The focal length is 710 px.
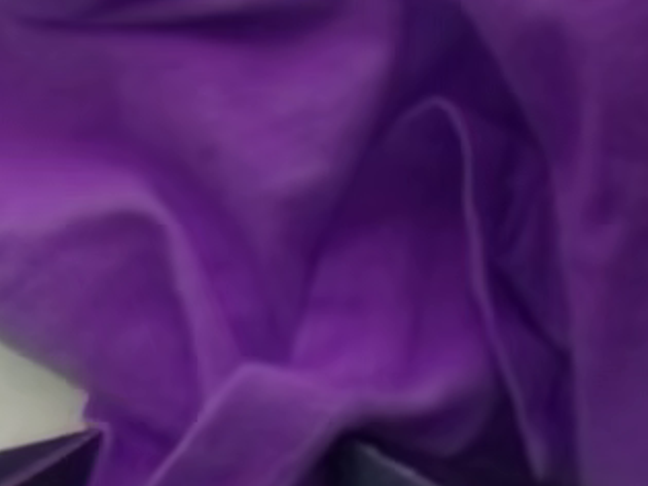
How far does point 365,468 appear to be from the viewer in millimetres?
91

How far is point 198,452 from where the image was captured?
97 millimetres

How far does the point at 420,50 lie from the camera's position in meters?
0.111

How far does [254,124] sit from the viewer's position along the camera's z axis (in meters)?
0.109

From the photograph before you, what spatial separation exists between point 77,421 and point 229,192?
0.055 metres

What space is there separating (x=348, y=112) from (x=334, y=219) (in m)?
0.017

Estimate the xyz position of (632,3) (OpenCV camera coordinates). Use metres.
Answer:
(0.046, -0.035, 0.093)

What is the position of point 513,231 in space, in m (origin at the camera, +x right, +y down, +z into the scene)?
(0.031, -0.002, 0.113)

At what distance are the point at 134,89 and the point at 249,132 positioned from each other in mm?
21

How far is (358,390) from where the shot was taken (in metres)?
0.101

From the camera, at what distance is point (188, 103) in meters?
0.109

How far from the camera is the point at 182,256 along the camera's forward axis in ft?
0.342

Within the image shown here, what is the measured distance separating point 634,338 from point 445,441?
34 mm

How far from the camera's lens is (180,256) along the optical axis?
0.104 m

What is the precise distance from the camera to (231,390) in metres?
0.098

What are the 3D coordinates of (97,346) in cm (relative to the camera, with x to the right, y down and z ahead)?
(-3.4, 1.6, 10.3)
